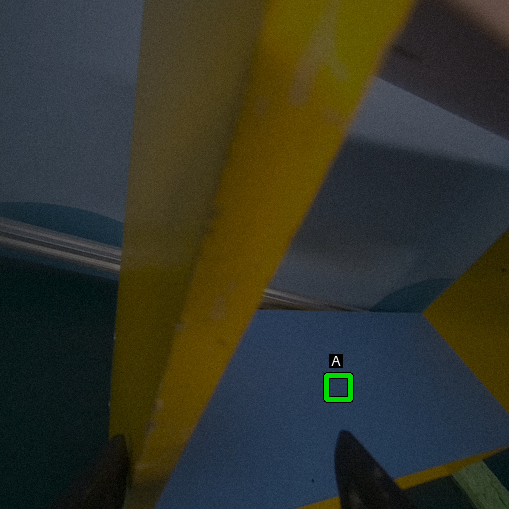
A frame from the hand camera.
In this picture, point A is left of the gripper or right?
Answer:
Right.
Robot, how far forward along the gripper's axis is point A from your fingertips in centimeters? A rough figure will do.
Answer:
17 centimetres.
